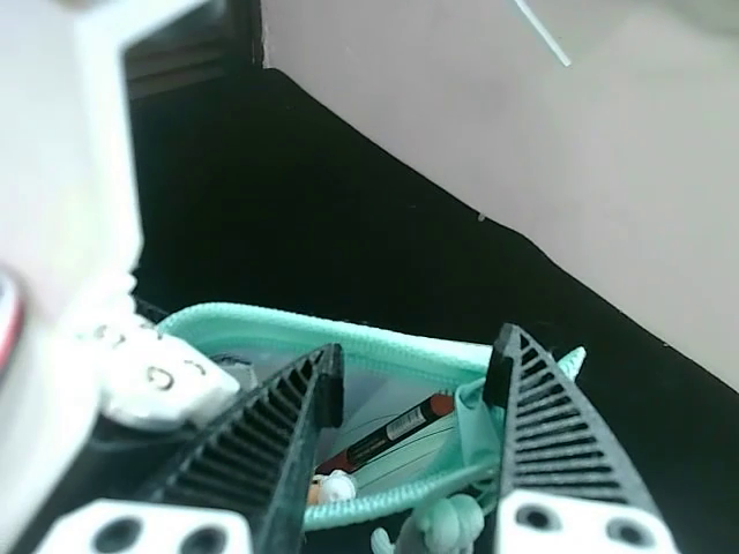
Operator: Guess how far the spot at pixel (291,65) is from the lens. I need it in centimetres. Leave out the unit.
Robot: 57.1
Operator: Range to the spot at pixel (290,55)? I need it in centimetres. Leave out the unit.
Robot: 56.7
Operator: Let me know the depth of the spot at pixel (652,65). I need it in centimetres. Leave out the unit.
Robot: 31.1
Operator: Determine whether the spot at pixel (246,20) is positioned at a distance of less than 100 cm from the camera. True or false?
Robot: True
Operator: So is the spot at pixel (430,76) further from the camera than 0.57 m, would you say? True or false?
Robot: False
